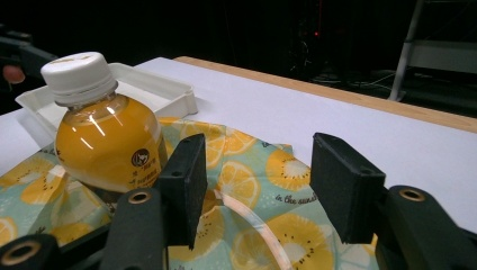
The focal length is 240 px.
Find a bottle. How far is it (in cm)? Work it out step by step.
Location: (109, 147)
Endpoints: (59, 159), (129, 97)
Size in the image = √((129 − 59)² + (159 − 97)²) = 94 px
Physical size ≈ 5.0 cm
Distance from the camera = focal length × physical size / size in the image = 240 × 5.0 / 94 = 12.8 cm
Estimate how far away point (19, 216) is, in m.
0.16
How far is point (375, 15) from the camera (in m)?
1.65
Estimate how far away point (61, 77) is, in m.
0.12
